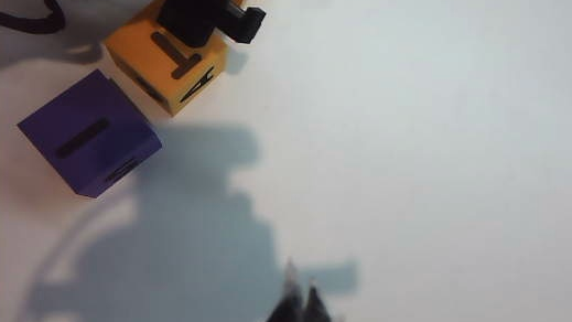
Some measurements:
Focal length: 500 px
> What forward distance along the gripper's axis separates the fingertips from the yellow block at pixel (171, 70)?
The gripper's remaining advance to be level with the yellow block at pixel (171, 70) is 20.4 centimetres.
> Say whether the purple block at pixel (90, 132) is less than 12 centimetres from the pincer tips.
No.
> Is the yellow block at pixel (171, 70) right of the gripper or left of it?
In the photo, the yellow block at pixel (171, 70) is found to the left of the gripper.
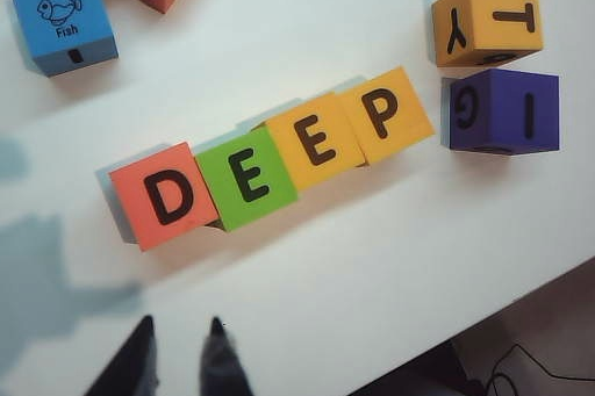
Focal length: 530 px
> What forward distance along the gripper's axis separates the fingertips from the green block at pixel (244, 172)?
The gripper's remaining advance to be level with the green block at pixel (244, 172) is 20.4 centimetres.
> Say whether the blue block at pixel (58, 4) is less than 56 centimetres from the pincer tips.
Yes.
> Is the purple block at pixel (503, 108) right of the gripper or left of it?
In the photo, the purple block at pixel (503, 108) is found to the right of the gripper.
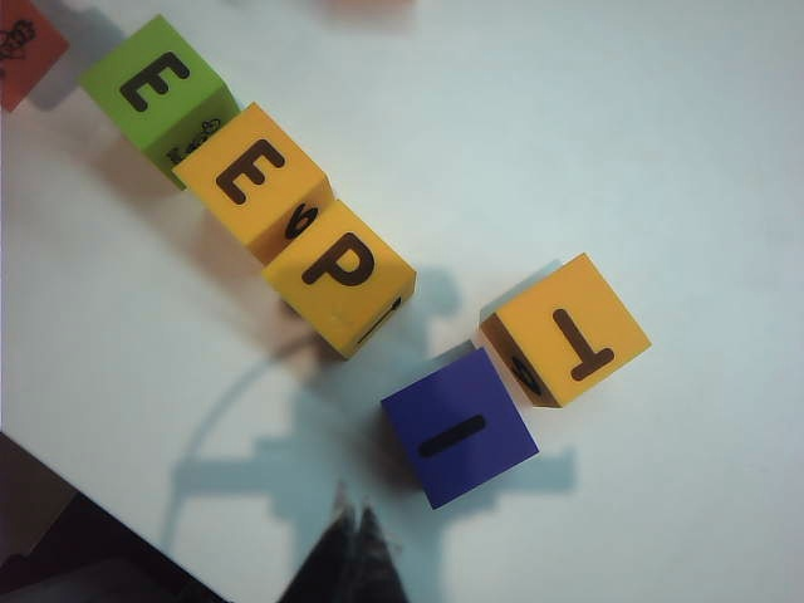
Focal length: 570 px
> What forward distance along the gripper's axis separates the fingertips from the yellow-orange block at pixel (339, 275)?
The gripper's remaining advance to be level with the yellow-orange block at pixel (339, 275) is 15.9 centimetres.
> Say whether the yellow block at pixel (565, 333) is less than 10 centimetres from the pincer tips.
No.
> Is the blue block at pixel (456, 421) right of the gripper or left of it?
In the photo, the blue block at pixel (456, 421) is found to the right of the gripper.
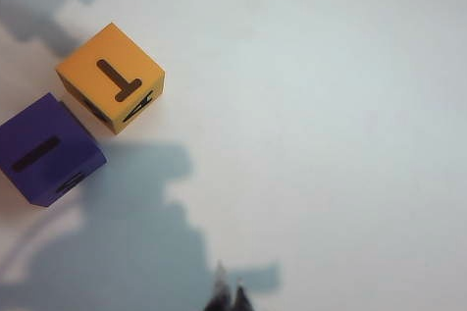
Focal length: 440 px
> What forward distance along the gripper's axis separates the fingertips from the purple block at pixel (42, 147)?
The gripper's remaining advance to be level with the purple block at pixel (42, 147) is 16.7 centimetres.
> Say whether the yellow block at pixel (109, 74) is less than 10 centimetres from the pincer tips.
No.
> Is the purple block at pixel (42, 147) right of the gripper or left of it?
In the photo, the purple block at pixel (42, 147) is found to the left of the gripper.
